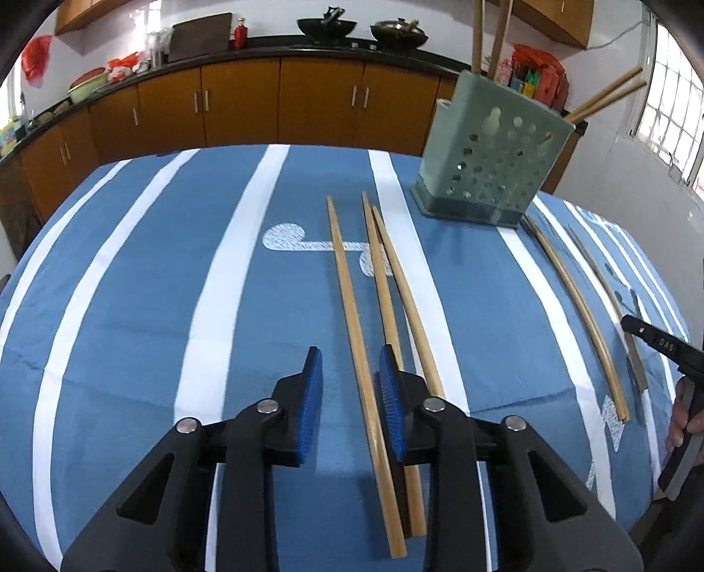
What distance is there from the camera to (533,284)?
208 millimetres

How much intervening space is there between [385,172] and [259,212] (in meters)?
0.157

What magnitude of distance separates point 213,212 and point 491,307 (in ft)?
0.789

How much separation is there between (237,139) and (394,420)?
4.613 ft

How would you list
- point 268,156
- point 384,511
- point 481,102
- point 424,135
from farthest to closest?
1. point 424,135
2. point 268,156
3. point 481,102
4. point 384,511

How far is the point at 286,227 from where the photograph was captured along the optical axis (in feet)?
0.684

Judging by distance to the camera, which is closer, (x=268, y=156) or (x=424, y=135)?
(x=268, y=156)

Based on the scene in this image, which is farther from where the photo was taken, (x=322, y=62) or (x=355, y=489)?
(x=322, y=62)

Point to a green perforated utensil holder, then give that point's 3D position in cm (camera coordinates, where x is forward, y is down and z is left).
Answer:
(489, 163), at (20.1, -10.9, -12.2)

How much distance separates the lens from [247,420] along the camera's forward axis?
0.069 metres

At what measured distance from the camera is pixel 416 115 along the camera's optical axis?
1131 millimetres

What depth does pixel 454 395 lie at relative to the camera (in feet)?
0.445

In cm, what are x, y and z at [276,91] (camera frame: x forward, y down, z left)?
(96.7, -87.9, 34.0)

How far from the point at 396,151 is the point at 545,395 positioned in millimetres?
1396

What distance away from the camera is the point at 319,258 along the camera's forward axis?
0.624ft

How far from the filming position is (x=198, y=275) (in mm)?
165

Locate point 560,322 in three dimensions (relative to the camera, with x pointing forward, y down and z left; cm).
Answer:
(18.3, 3.2, -18.2)

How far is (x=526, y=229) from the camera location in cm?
27.2
